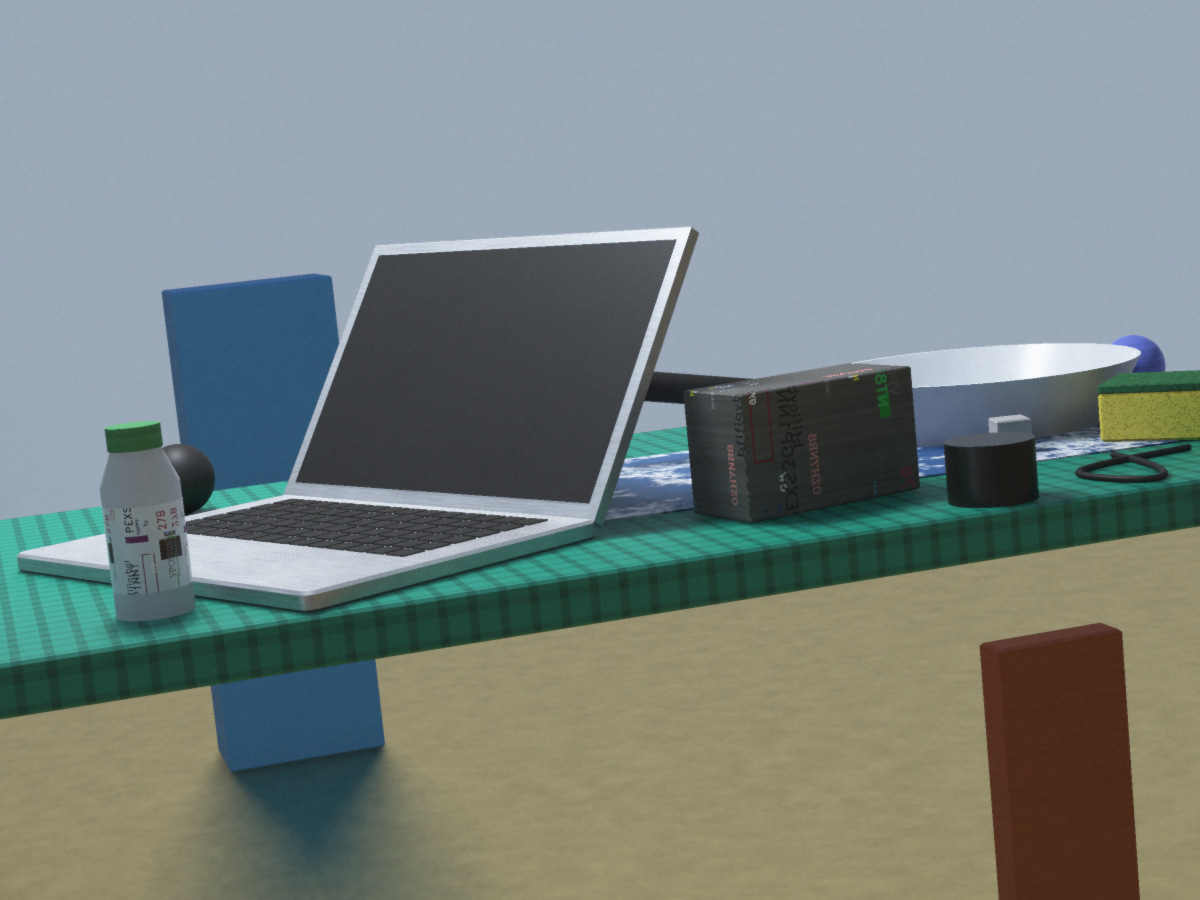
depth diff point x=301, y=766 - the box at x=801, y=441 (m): 3.10
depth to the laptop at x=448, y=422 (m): 1.43
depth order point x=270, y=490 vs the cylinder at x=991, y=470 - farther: point x=270, y=490
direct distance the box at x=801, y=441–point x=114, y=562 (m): 0.41
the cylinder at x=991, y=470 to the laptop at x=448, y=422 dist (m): 0.37
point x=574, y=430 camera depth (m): 1.34
